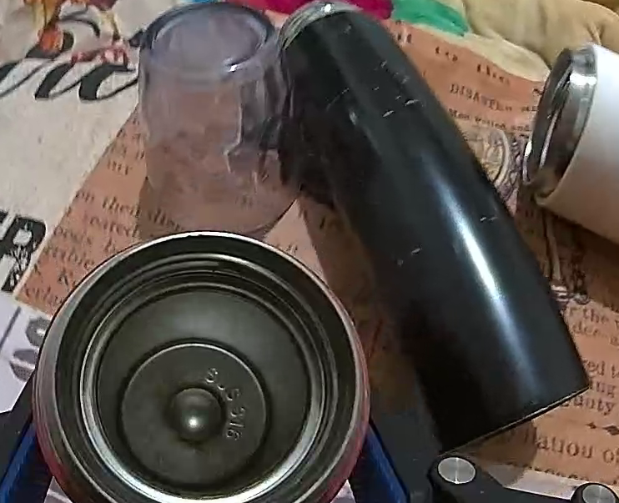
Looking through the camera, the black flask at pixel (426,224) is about 17.1 centimetres away.
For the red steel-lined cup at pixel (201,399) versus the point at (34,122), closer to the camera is the red steel-lined cup at pixel (201,399).
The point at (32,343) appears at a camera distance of 19.5 centimetres.
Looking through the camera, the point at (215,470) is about 8.6 centimetres away.
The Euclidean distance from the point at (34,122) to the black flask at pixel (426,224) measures 23.4 centimetres.
